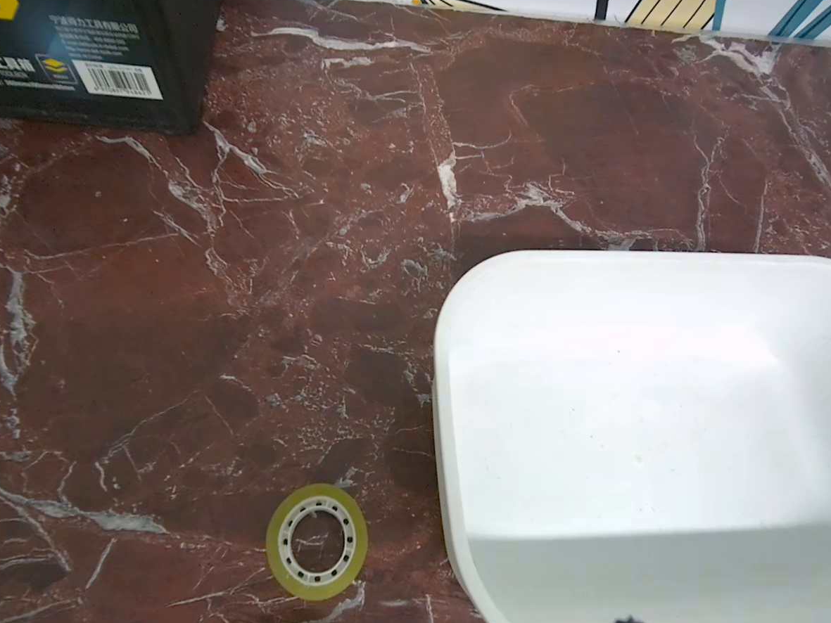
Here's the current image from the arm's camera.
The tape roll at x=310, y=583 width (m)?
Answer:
0.045 m.
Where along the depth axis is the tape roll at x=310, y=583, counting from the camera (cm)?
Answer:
21.0 cm.
